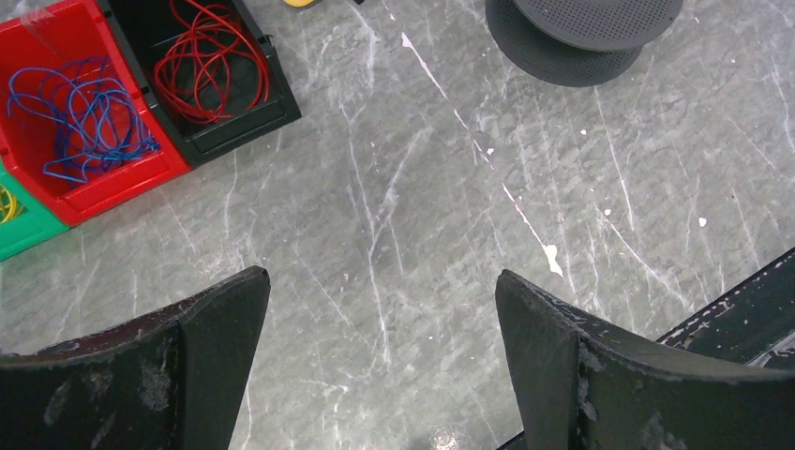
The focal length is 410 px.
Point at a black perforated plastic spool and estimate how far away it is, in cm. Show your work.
Position in the image: (567, 66)
Edges: (489, 26), (619, 73)
Size in pixels = sqrt((619 - 489)**2 + (73 - 26)**2) = 138 px
Physical size ~ 16.3 cm
Depth = focal length * physical size / size in pixels = 410 * 16.3 / 138 = 48.4 cm
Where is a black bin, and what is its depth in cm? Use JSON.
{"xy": [147, 28], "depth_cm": 42.1}
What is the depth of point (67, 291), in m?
0.388
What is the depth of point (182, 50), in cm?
42.9
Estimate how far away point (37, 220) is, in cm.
36.1
